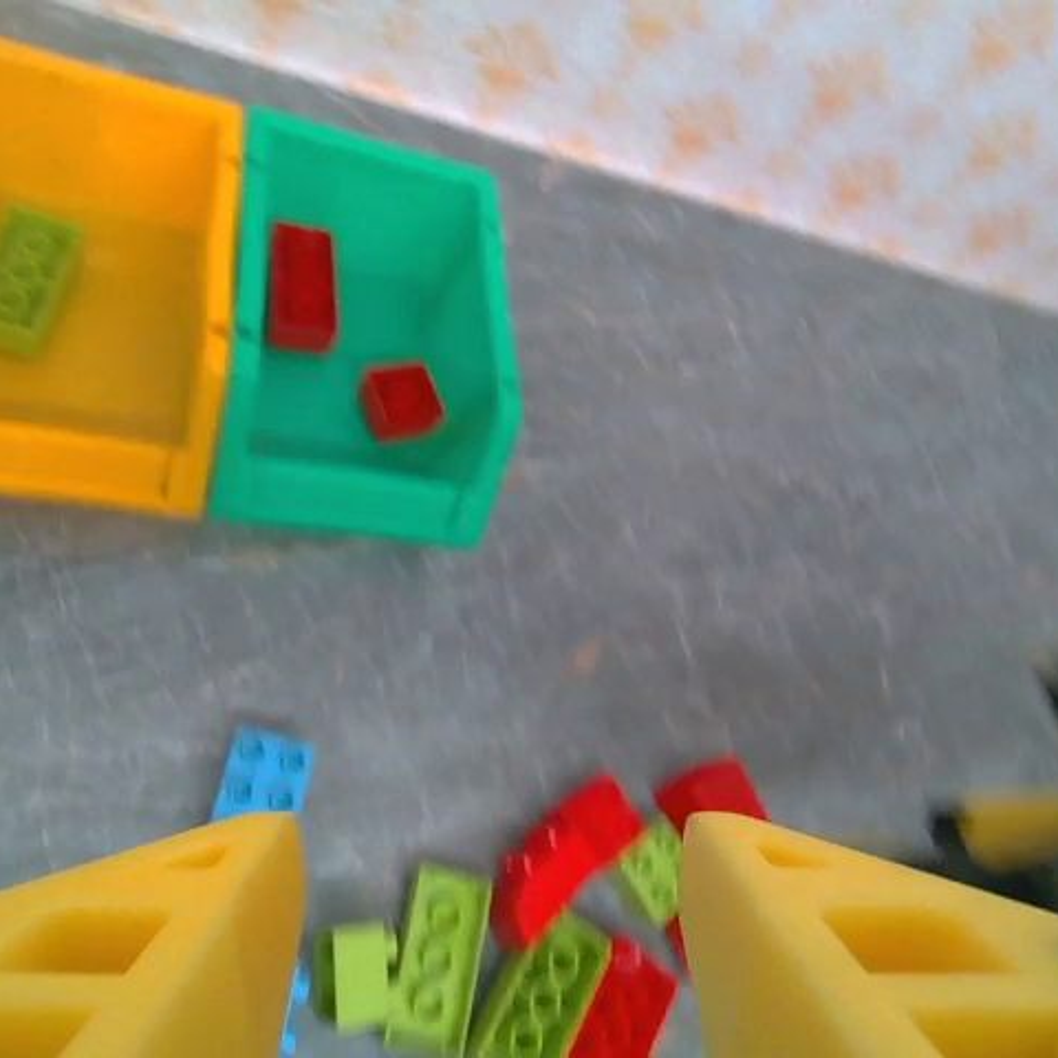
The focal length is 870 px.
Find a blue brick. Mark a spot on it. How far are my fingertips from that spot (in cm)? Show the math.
Where the fingertips would meet: at (489, 852), depth: about 9.4 cm
Blue brick: at (272, 765), depth: about 33.5 cm
Ahead = object depth - fingertip depth = 33.5 - 9.4 = 24.1 cm
Right of the fingertips: about -8.1 cm
Down from the fingertips: about 5.6 cm
Distance = sqrt(ahead^2 + right^2 + down^2) = sqrt(24.1^2 + (-8.1)^2 + 5.6^2) = 26.0 cm
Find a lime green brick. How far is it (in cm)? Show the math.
Pixel: (649, 869)
Edges: (645, 916), (652, 822)
Span in pixels = sqrt((652 - 645)^2 + (916 - 822)^2) = 94 px
Real span: about 3.9 cm
Distance from the camera = focal length * real span / span in pixels = 870 * 3.9 / 94 = 36.1 cm
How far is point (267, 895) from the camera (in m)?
0.080
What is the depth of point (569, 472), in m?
0.473
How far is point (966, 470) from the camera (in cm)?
61.1
